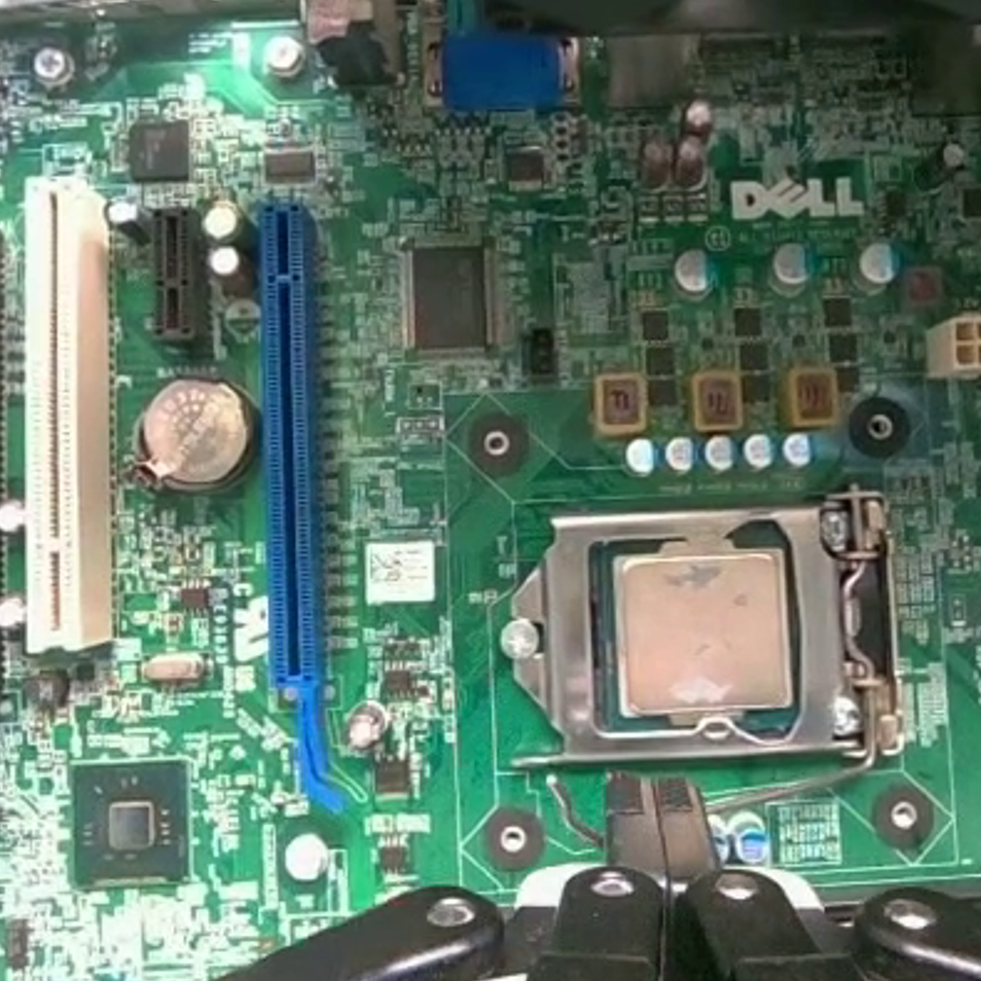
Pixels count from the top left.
**Give me the width of the round coin battery, please. I need it in meters.**
0.023m

**Let me check the distance from the round coin battery @ (192, 433) to the cpu @ (704, 634). I need it in meters.**
0.103m

